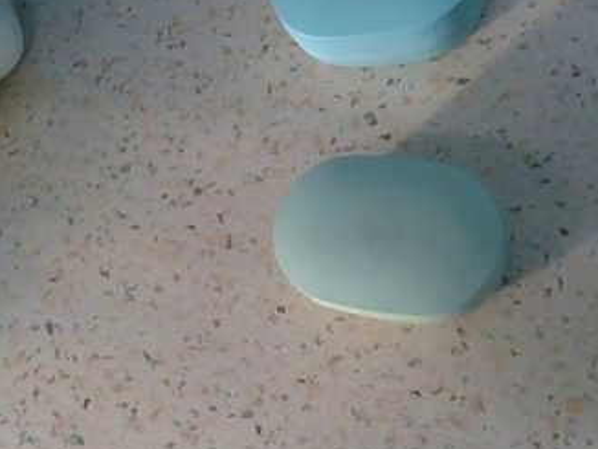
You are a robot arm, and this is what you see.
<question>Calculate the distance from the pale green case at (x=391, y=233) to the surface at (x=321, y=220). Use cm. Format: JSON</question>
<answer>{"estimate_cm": 1.9}</answer>
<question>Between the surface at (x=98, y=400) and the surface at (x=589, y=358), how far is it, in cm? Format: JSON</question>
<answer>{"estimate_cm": 14.6}</answer>
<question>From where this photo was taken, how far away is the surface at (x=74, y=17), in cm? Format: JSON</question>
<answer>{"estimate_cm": 26.7}</answer>
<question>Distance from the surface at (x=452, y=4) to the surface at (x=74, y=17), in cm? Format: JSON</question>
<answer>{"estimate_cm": 14.4}</answer>
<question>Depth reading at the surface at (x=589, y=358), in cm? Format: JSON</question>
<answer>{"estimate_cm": 17.7}</answer>
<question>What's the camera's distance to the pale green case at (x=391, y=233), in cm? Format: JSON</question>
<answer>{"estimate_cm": 17.6}</answer>
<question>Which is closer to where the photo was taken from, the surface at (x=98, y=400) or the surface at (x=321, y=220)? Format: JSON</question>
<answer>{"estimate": "surface at (x=321, y=220)"}</answer>
